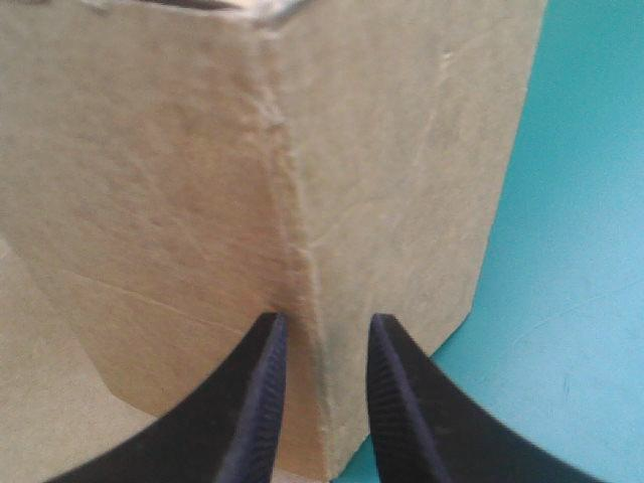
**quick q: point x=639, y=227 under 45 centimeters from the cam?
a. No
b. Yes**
b.

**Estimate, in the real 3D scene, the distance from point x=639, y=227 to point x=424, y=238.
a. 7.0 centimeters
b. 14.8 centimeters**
b.

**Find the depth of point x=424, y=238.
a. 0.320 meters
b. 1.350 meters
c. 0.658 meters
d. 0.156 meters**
d.

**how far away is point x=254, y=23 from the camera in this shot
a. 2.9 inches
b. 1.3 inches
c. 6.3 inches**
a.

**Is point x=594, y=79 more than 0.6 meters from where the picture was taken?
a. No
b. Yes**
a.

